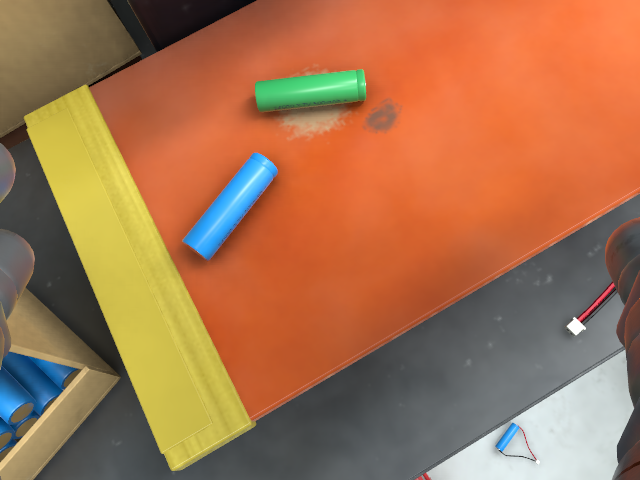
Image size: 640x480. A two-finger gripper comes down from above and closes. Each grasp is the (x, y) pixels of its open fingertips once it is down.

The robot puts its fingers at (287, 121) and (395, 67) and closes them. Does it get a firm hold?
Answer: No

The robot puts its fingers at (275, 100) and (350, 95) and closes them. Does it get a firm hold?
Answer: No

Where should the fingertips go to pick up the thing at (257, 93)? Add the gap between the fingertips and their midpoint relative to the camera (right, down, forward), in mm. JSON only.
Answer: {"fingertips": [[311, 66], [313, 130]], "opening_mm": 35, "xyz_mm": [-3, -66, 259]}

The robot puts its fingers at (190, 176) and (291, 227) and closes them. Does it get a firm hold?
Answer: Yes

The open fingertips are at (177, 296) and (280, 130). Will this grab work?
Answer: Yes

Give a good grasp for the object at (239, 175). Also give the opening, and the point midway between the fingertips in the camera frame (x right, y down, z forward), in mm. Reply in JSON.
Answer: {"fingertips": [[202, 189], [266, 232]], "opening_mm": 37, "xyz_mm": [-37, -13, 243]}

